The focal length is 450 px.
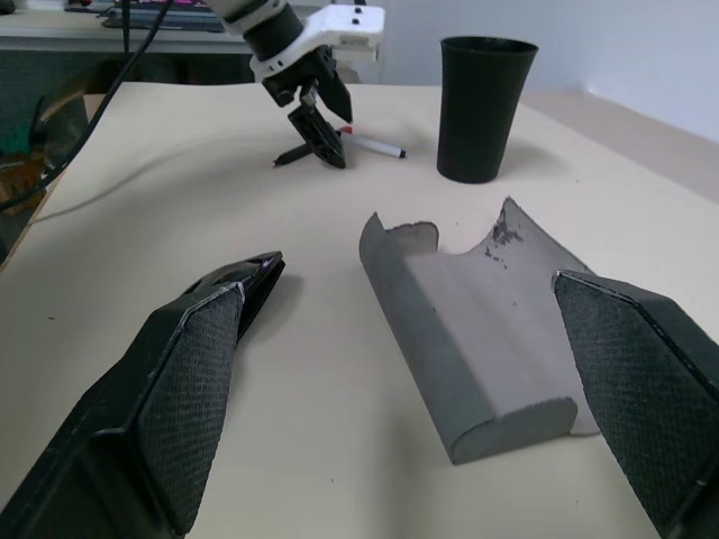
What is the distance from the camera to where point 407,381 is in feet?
0.776

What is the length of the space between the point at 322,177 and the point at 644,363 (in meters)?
0.391

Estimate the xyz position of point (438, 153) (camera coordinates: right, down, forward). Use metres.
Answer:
(0.083, -0.120, 0.450)

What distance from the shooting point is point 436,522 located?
6.96 inches

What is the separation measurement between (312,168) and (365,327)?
23.6cm

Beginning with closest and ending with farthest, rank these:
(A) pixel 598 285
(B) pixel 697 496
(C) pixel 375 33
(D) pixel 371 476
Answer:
(B) pixel 697 496 → (A) pixel 598 285 → (D) pixel 371 476 → (C) pixel 375 33

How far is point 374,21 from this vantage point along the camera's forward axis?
0.373 meters

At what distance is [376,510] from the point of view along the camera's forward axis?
0.589 ft

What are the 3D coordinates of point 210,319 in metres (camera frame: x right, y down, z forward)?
(-0.027, 0.009, 0.081)

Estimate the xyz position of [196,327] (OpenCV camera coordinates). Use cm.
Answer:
(-2.7, 0.9, 7.5)

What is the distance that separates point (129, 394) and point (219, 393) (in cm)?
2.6

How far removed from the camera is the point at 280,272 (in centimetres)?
28.5

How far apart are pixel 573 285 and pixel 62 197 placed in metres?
0.422

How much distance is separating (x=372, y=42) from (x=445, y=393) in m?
0.314

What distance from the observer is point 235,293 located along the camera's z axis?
97 mm

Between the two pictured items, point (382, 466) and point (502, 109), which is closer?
point (382, 466)

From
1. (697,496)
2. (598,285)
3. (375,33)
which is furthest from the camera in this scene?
(375,33)

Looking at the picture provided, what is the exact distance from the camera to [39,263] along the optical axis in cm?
30.6

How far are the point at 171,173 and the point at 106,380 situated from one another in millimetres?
407

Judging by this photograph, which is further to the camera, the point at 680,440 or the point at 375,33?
the point at 375,33

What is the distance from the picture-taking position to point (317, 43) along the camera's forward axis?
37.7 centimetres

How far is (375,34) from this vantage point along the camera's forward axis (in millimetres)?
368
